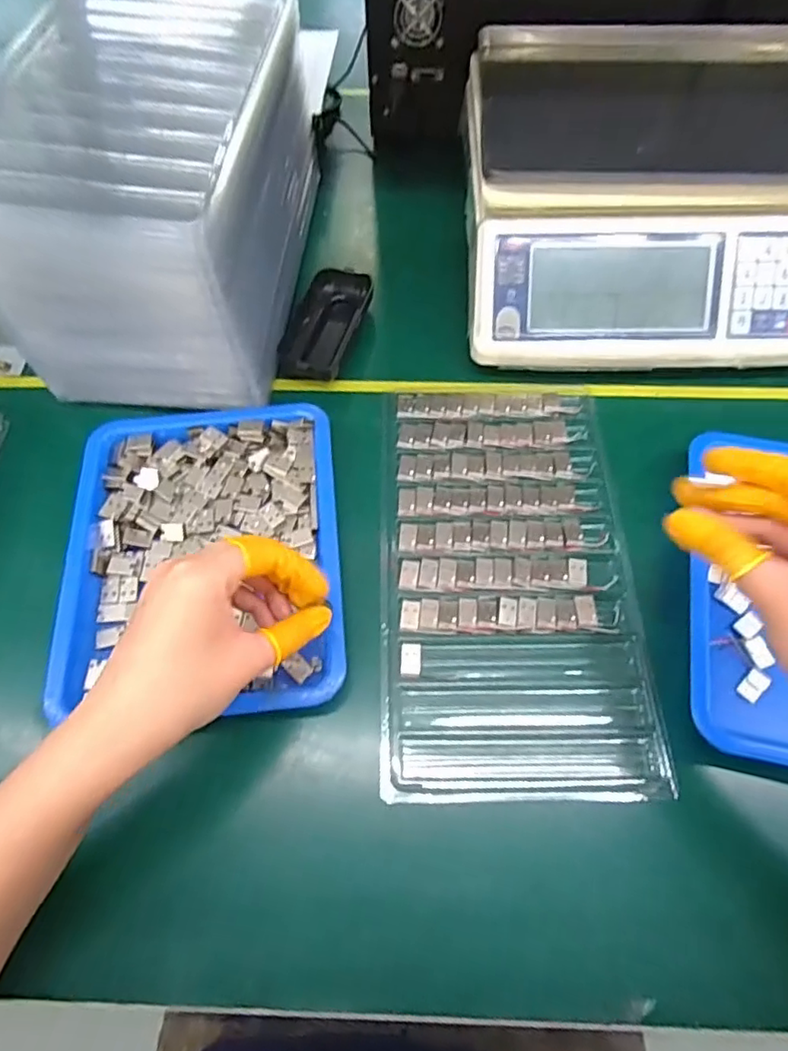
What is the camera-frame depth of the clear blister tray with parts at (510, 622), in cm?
38.8
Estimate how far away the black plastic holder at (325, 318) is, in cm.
48.2
